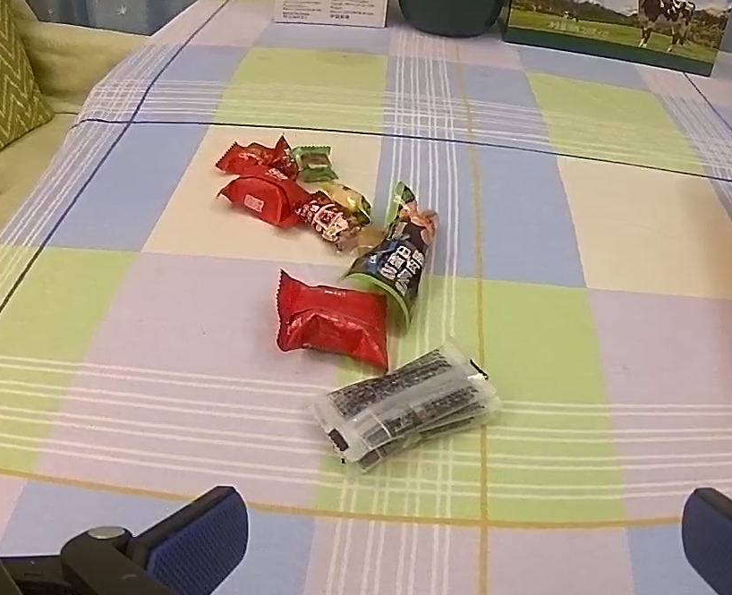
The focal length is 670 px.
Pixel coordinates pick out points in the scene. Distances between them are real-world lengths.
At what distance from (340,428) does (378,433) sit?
0.74 inches

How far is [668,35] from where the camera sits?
0.723m

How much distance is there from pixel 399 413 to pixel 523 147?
1.082 ft

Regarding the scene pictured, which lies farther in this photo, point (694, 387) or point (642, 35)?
point (642, 35)

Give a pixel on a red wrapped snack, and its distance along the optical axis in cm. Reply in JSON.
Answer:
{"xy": [333, 326], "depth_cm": 35.7}

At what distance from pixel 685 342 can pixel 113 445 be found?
344 millimetres

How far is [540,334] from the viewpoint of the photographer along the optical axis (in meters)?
0.392

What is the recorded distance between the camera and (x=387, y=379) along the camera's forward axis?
33.4 cm

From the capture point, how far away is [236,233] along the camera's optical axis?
17.75 inches

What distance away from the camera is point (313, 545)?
288 mm

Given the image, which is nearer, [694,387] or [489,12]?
[694,387]

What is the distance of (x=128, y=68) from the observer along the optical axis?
645 mm

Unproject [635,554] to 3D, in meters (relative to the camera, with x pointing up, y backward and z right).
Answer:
(-0.123, -0.283, 0.126)

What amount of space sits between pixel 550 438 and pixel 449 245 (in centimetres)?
16.6

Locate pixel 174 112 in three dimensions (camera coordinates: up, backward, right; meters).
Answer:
(0.167, -0.577, -0.177)

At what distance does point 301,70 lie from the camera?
650mm

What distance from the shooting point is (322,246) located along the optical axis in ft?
1.461

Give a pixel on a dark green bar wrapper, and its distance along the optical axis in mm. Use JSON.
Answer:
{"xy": [392, 262], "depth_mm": 401}

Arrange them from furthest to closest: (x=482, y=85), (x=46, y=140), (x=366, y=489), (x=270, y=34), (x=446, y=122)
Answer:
(x=46, y=140)
(x=270, y=34)
(x=482, y=85)
(x=446, y=122)
(x=366, y=489)
